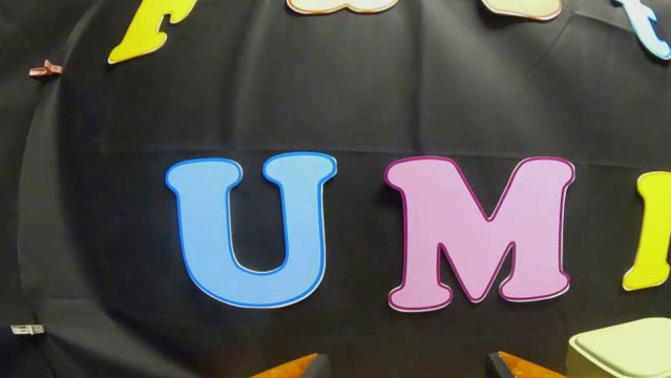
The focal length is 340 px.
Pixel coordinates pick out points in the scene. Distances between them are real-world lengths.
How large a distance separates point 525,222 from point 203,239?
0.60 m

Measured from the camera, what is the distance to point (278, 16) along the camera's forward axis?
0.62 metres

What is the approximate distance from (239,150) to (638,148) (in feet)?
2.70

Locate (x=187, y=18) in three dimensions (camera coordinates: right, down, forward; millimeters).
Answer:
(-373, -451, 646)

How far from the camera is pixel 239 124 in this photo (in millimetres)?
602

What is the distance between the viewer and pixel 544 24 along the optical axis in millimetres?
548

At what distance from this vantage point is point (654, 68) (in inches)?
18.96

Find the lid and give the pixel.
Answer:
(649, 343)

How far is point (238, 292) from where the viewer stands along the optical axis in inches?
23.44

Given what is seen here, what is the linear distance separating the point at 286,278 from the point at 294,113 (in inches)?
13.17

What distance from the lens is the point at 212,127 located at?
60.7 centimetres

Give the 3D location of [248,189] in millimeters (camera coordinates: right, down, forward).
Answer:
(-159, -1, 596)

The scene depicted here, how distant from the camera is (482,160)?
55.5 cm

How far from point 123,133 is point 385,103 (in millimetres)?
576

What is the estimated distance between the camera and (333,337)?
0.59 metres
